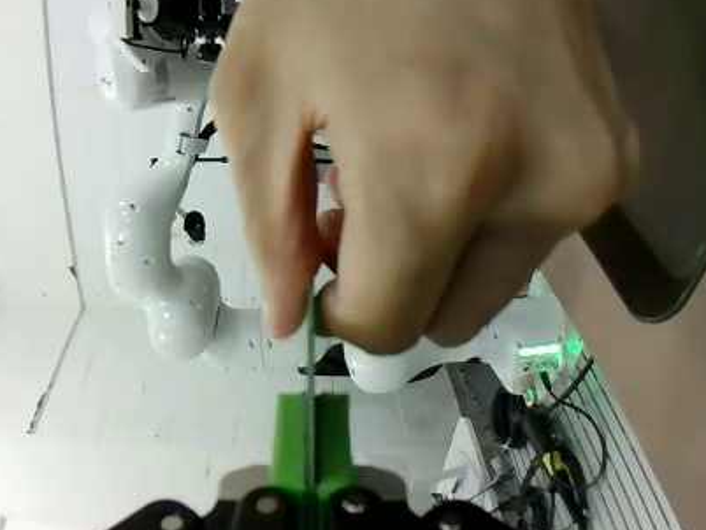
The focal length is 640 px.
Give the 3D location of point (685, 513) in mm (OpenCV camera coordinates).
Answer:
(322, 236, 514)

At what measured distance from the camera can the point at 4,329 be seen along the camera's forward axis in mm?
2931

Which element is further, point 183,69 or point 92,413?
point 92,413

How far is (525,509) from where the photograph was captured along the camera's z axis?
1.136 m

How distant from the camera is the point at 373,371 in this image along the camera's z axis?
3.245 feet

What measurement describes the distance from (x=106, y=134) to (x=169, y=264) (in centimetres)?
204.8

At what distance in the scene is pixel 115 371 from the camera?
2.829 metres

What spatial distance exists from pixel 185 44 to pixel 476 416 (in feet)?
3.615

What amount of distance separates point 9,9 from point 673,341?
110.87 inches

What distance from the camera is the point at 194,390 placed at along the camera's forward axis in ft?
9.240

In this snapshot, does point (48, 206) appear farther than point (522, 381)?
Yes

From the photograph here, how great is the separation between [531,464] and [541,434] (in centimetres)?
15.3

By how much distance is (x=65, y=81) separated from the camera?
254.8 cm

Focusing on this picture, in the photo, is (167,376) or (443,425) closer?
(167,376)

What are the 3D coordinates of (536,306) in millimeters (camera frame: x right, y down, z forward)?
(329, 74, 1098)

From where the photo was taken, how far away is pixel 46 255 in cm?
296.1

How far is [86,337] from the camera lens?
299.0cm

